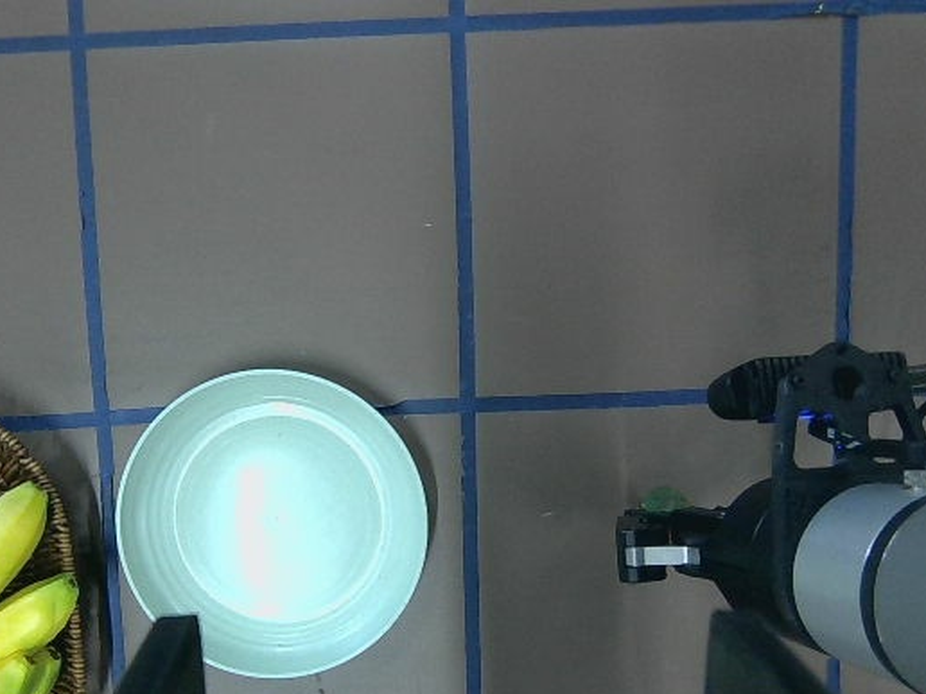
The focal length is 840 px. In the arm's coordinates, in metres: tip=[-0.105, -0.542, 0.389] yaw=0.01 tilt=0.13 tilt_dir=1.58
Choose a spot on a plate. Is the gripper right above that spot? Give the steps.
Plate: pixel (273, 503)
Where the gripper would land: (425, 441)
Error right in the image: about -0.099 m
Error up in the image: about -0.038 m
Image right, in the arm's axes = (cos(yaw), sin(yaw)) = (cos(0.01), sin(0.01)) = (1.000, 0.010)
Image up, in the arm's axes = (-sin(yaw), cos(yaw)) = (-0.010, 1.000)
Move = error right * image right + error up * image up = -0.099 * (1.000, 0.010) + (-0.038) * (-0.010, 1.000) = (-0.099, -0.039) m
Target = tip + move = (-0.105, -0.542) + (-0.099, -0.039) = (-0.204, -0.581) m
Distance to move = sqrt((-0.099)^2 + (-0.039)^2) = 0.106 m
Lined up (within 0.02 m)? 0.106 >= 0.02, so no
